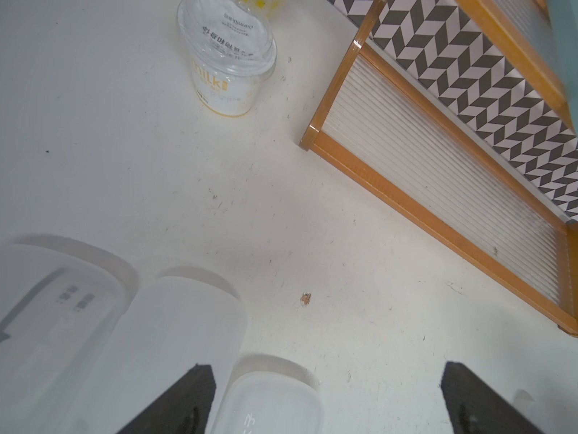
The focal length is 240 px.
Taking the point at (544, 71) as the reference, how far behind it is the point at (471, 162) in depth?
The point at (471, 162) is farther by 20.9cm.
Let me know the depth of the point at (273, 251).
Close to 22.7cm.
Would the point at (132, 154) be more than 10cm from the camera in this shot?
yes
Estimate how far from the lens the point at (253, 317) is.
Depth: 20.2cm.
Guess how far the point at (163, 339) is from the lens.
It's about 17.6cm away.
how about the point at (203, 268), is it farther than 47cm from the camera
no
